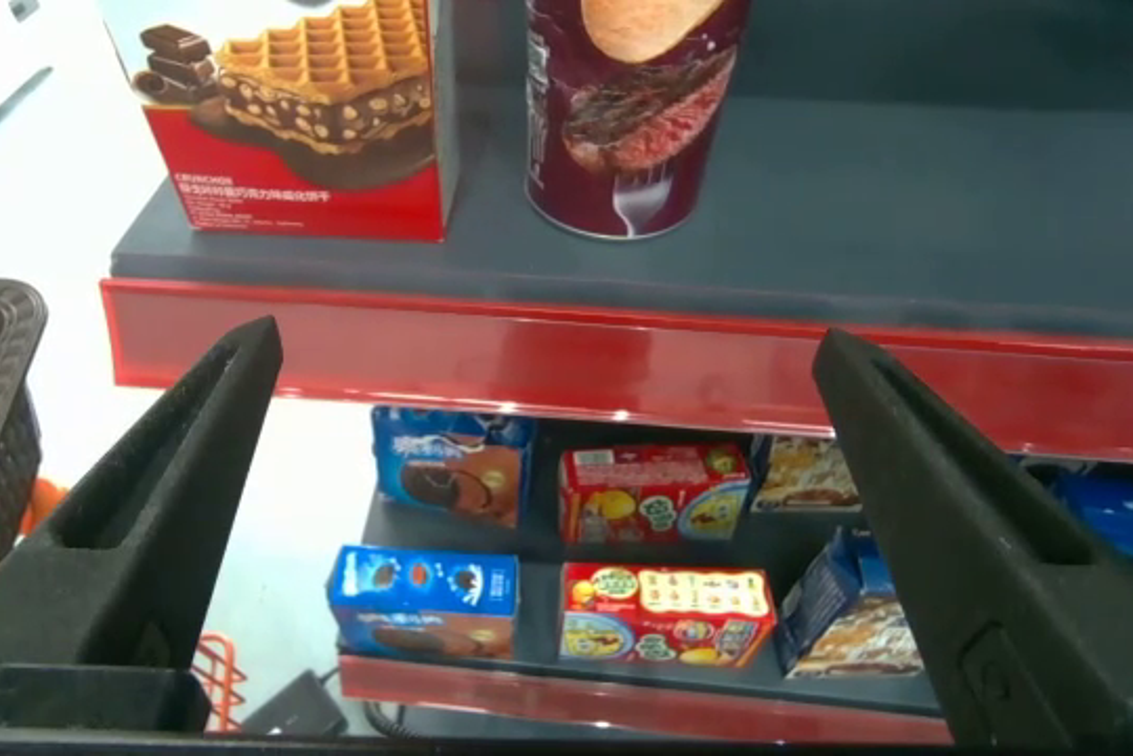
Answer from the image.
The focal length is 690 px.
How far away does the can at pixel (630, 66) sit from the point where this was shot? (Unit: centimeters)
19.7 centimeters

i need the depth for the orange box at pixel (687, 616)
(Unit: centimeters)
46.8 centimeters

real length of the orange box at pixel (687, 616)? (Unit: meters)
0.142 meters

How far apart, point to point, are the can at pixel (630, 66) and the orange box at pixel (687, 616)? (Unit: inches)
14.9 inches

